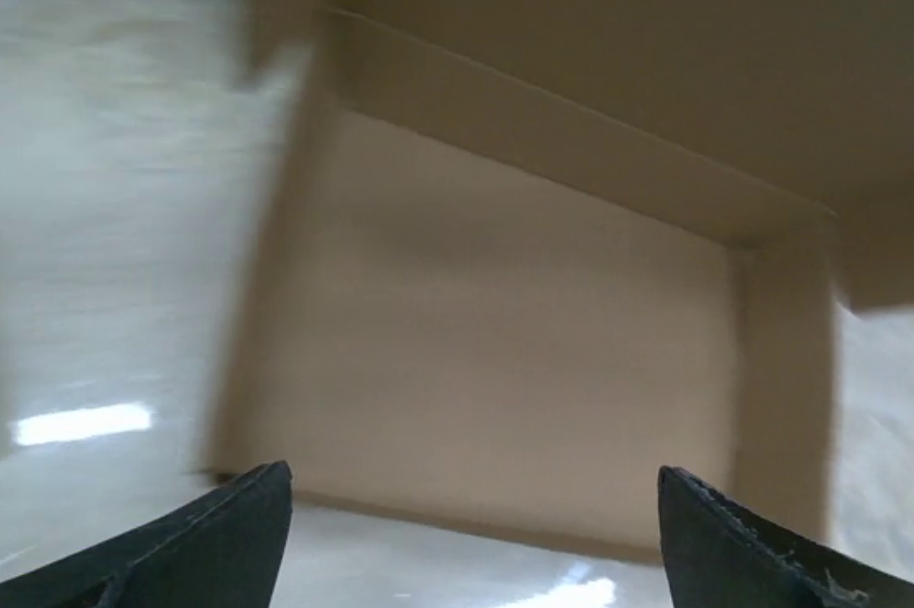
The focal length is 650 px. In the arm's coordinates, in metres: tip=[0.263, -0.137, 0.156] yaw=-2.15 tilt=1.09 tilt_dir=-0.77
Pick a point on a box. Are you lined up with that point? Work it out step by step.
Box: pixel (584, 201)
Spot straight below the gripper: (369, 495)
Gap right in the picture ≈ 0.108 m
Gap up in the picture ≈ 0.155 m
Picture right, in the arm's axes = (cos(yaw), sin(yaw)) = (cos(-2.15), sin(-2.15)) = (-0.547, -0.837)
Picture up, in the arm's axes = (-sin(yaw), cos(yaw)) = (0.837, -0.547)
Move = gap right × picture right + gap up × picture up = 0.108 × (-0.547, -0.837) + 0.155 × (0.837, -0.547) = (0.071, -0.175) m
Goal = tip + move = (0.263, -0.137) + (0.071, -0.175) = (0.334, -0.312) m
Distance to move = √(0.071² + (-0.175)²) = 0.189 m
Lined up (within 0.02 m)? 0.189 ≥ 0.02, so no
